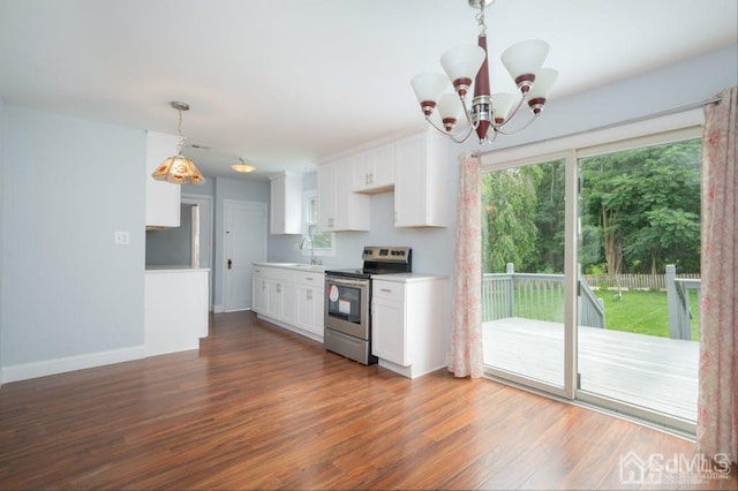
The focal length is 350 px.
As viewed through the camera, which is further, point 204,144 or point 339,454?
point 204,144

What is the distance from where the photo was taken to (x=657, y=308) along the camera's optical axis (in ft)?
8.34

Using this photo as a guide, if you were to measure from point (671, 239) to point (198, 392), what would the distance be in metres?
3.75

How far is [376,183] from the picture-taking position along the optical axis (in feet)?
13.4

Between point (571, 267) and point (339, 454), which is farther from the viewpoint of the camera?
point (571, 267)

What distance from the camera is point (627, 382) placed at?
2.69m

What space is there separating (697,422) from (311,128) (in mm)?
3816

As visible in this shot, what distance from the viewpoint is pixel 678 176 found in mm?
2418

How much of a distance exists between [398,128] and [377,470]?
9.87 ft

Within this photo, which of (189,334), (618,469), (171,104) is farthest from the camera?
(189,334)

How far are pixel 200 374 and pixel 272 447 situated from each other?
5.25 feet

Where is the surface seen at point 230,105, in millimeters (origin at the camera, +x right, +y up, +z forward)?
(-1223, 1233, 3121)

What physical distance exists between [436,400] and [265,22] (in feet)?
9.30

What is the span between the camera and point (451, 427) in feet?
7.86

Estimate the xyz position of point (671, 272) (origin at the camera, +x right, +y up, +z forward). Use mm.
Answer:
(2105, -188, 2467)

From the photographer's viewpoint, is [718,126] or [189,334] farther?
[189,334]

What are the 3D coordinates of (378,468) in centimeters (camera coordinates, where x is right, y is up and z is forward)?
(5, -122, 194)

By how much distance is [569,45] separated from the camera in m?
2.14

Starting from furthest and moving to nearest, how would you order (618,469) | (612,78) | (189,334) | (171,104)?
(189,334), (171,104), (612,78), (618,469)

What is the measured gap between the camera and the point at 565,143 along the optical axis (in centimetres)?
282

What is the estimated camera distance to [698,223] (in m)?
2.33

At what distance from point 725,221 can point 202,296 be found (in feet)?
15.3

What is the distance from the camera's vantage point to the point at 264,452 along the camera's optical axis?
6.85 feet
